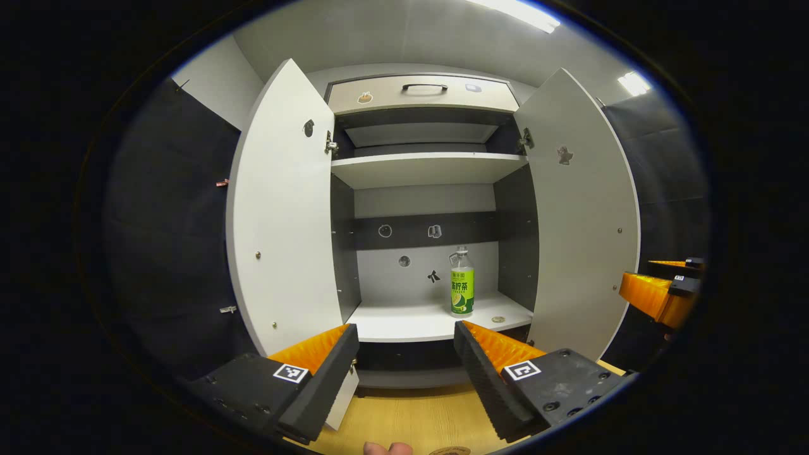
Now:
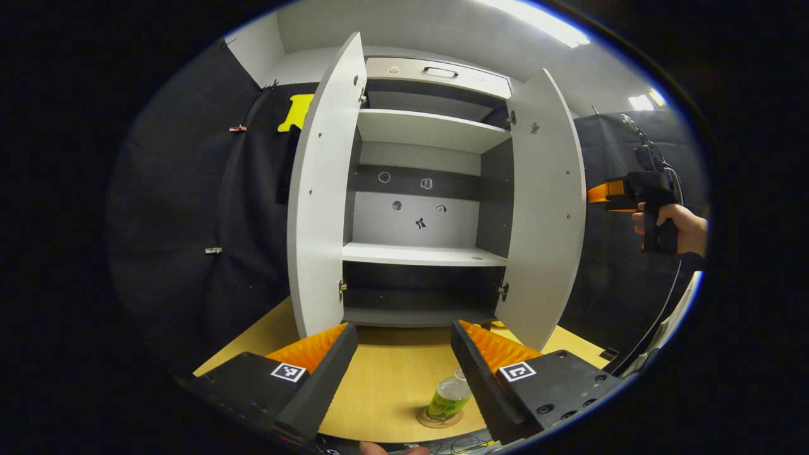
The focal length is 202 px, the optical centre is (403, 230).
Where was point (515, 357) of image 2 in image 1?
on the gripper
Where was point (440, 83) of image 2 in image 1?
[426, 104]
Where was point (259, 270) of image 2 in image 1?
hidden
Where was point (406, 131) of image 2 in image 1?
[397, 174]
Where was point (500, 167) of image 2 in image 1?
[521, 202]
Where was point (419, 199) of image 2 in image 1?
[429, 250]
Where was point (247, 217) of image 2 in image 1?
hidden
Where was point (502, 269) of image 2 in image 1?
[525, 328]
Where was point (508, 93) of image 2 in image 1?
[514, 104]
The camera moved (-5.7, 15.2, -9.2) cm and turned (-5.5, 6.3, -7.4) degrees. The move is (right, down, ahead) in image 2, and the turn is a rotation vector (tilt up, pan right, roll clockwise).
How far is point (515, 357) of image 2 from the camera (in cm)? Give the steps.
In image 1: it moves with the camera, so can't triangulate
Depth ≈ 7.8 cm
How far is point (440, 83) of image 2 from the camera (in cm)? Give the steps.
In image 1: (426, 104)
Lens distortion: too large to triangulate
Depth ≈ 46.5 cm
